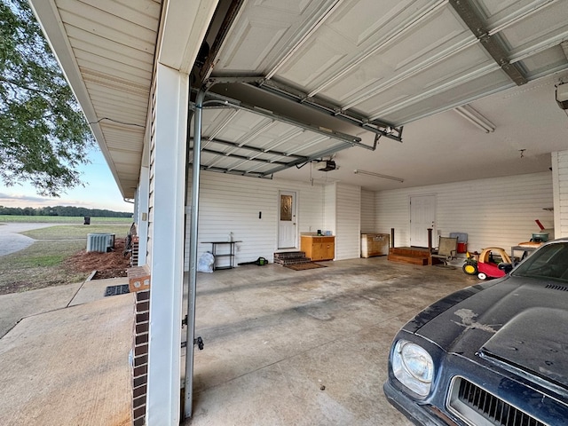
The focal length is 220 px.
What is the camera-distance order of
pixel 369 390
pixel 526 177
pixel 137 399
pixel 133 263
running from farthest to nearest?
pixel 526 177, pixel 133 263, pixel 369 390, pixel 137 399

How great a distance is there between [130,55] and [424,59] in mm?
2084

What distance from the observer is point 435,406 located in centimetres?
104

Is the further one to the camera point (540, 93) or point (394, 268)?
point (394, 268)

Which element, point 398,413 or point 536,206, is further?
point 536,206

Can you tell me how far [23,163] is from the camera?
17.4ft

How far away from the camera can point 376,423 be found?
1.49 m

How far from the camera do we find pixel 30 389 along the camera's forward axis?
1.73 metres

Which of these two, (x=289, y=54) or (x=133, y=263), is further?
(x=133, y=263)

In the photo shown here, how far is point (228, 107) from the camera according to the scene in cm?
226

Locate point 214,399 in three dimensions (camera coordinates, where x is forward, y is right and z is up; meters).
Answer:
(1.67, -0.52, -1.40)

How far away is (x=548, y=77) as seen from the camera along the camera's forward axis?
2.13 metres

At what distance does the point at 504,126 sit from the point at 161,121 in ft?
14.6

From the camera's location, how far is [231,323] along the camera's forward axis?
2936mm

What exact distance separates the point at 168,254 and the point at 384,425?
5.90ft

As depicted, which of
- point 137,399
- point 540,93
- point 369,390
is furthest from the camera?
point 540,93

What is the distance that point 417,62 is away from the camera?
160cm

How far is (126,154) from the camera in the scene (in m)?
4.00

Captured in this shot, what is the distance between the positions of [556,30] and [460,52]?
1.56 ft

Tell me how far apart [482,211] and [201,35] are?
29.7ft

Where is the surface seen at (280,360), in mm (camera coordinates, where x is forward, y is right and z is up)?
(2145, -30, -1423)

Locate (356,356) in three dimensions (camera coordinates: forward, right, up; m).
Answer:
(2.24, 0.73, -1.44)

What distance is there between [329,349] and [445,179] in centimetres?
729
